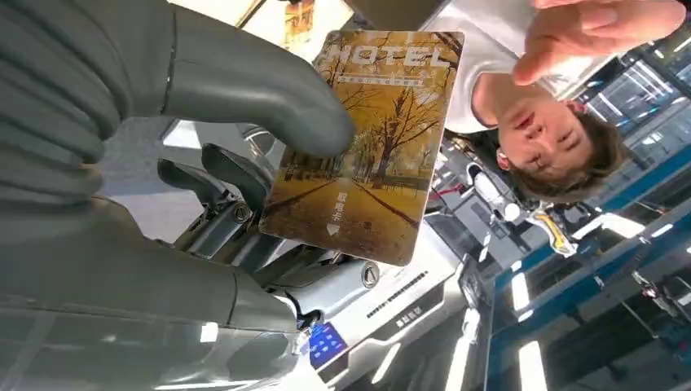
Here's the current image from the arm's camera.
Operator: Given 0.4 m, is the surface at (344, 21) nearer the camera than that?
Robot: no
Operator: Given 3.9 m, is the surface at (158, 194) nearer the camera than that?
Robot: yes
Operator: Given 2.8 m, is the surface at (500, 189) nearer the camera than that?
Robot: yes
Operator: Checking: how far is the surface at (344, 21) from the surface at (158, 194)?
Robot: about 1.82 m
